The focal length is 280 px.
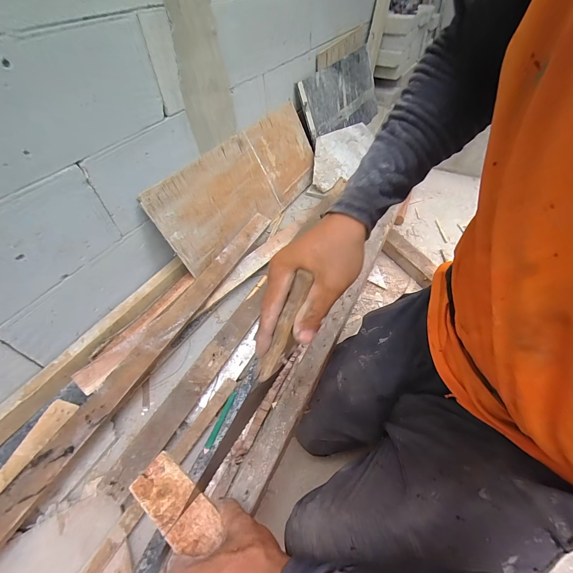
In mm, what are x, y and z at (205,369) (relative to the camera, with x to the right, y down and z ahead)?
(-191, 197, 673)

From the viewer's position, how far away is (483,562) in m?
0.272

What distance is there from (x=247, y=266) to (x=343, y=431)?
0.559 metres

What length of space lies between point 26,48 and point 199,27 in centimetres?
41.1

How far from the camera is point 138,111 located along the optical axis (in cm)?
68.0

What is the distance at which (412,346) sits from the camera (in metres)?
0.454

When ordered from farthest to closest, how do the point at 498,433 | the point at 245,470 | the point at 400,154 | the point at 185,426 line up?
the point at 185,426 → the point at 245,470 → the point at 498,433 → the point at 400,154

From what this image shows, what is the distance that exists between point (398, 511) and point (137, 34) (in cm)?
95.3

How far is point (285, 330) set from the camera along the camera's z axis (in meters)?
0.278

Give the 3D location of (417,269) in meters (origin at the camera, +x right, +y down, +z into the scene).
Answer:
(0.413, -0.053, 0.893)

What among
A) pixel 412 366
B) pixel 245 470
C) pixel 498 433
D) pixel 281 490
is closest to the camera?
pixel 498 433

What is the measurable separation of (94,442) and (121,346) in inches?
8.20

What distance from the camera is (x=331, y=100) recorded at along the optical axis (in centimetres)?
131.6

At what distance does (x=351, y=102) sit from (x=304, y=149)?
46.0 centimetres

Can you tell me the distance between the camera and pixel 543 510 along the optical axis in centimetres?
28.4

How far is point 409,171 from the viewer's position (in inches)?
11.29

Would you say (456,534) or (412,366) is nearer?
(456,534)

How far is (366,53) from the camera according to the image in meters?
1.437

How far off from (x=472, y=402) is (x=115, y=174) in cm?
82.7

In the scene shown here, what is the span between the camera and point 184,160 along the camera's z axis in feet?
2.800

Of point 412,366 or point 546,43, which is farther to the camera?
point 412,366

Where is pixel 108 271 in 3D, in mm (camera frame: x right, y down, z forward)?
(-463, -40, 738)

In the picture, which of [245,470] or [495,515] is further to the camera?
[245,470]
